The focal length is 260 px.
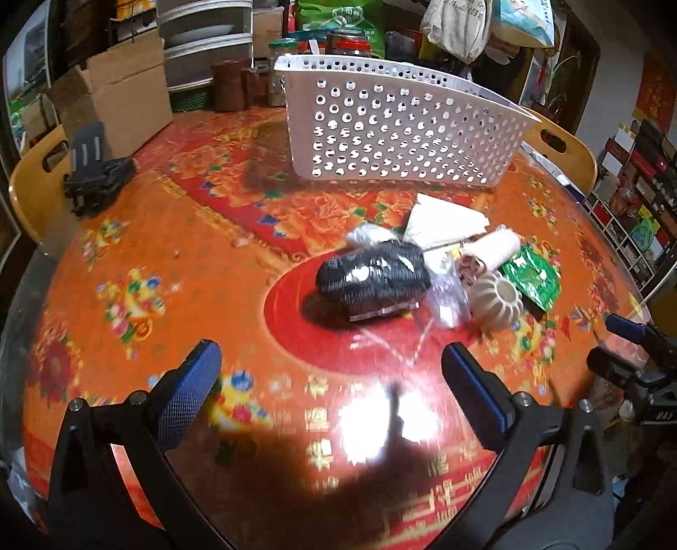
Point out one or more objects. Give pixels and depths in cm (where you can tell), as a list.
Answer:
- white perforated basket (402, 136): 21.4 cm
- red-orange glossy cloth (169, 262): 19.0 cm
- clear plastic bag (449, 296)
- green packet (531, 277): 18.7 cm
- black clamp (97, 174)
- white ribbed ball (497, 303): 14.2 cm

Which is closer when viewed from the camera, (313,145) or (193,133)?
(313,145)

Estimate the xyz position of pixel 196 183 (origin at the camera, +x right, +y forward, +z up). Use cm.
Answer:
(-15.7, 26.3, 9.6)

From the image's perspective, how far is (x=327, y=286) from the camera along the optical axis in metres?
0.143

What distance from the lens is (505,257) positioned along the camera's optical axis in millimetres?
174

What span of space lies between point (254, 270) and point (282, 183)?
0.384 feet

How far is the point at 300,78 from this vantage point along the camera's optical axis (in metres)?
0.163

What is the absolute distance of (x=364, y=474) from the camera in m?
0.108

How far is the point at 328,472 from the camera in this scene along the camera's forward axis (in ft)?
0.357

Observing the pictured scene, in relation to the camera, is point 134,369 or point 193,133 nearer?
point 134,369

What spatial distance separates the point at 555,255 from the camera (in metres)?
0.231

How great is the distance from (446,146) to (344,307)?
0.654ft

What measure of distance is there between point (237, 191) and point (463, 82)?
0.395m

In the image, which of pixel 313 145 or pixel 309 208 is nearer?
pixel 313 145

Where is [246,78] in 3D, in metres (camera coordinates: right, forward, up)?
(-0.167, 0.393, 0.367)

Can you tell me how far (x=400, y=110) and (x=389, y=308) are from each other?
0.547 feet

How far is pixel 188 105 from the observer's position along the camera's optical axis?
454mm

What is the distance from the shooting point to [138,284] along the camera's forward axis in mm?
173
